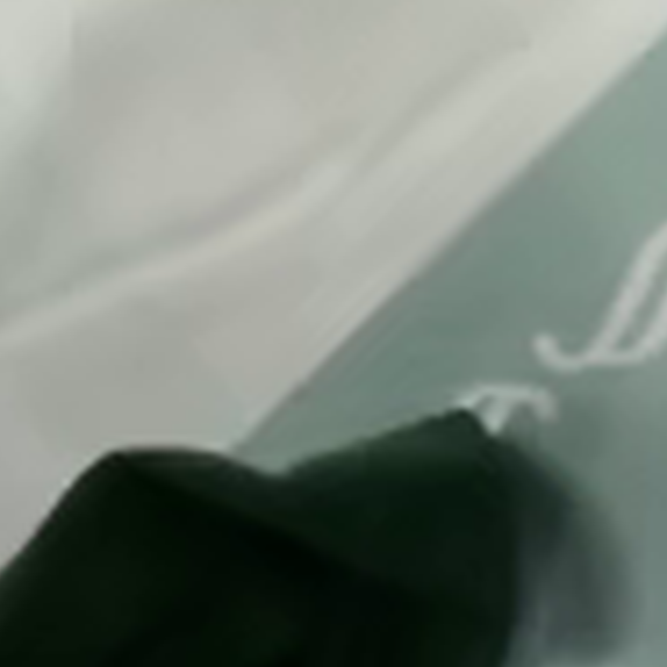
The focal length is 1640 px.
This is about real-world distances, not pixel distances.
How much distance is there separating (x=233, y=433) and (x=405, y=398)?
0.122 feet

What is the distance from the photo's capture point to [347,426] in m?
0.224

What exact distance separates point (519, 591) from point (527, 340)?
3.5 cm

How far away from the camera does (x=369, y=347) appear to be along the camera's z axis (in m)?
0.217

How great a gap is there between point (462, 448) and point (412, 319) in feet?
0.060

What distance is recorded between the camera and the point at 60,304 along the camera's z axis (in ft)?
0.860

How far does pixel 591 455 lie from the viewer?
199 millimetres

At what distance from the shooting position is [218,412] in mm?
244

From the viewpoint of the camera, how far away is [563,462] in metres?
0.202

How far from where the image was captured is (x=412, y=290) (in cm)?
21.0

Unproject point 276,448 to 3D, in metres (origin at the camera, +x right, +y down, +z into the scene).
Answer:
(-0.008, 0.017, 0.236)

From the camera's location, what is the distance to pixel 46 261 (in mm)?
261

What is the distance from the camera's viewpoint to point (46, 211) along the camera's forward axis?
25.7 cm

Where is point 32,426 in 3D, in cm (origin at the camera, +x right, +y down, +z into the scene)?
(-5.1, 1.6, 27.8)

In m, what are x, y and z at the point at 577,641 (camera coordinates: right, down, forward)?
(0.031, 0.040, 0.209)
